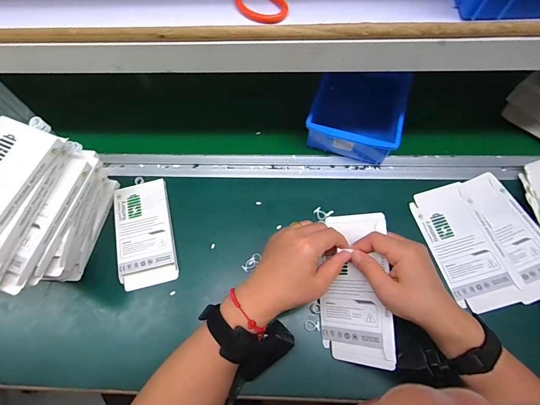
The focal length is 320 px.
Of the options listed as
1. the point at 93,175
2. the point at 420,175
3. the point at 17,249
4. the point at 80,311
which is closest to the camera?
the point at 17,249

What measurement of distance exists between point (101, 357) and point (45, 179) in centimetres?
23.4

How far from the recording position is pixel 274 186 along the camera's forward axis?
48.8cm

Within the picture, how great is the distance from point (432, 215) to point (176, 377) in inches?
15.49

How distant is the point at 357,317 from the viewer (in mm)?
379

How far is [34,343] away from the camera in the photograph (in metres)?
0.399

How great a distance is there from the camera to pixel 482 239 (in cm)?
44.7

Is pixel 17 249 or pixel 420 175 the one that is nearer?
pixel 17 249

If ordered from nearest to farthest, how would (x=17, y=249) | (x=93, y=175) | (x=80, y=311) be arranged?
1. (x=17, y=249)
2. (x=93, y=175)
3. (x=80, y=311)

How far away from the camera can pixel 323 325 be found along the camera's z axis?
1.315 feet

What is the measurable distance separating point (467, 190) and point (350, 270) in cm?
22.9

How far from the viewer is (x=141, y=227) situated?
44.7 centimetres

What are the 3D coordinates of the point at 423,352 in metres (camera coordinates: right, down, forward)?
(0.165, 0.162, 0.350)

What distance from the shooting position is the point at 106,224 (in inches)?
17.89

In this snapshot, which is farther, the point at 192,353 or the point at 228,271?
the point at 228,271

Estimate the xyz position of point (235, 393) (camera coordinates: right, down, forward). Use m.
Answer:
(-0.042, 0.227, 0.372)

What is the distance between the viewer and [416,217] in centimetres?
46.9

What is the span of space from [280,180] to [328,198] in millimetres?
79

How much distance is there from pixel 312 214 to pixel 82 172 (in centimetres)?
30.2

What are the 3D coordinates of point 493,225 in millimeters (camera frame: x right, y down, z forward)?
(308, 32, 453)

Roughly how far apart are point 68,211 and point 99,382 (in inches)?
8.47

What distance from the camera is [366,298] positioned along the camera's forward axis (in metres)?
0.376

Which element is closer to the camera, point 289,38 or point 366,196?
point 289,38
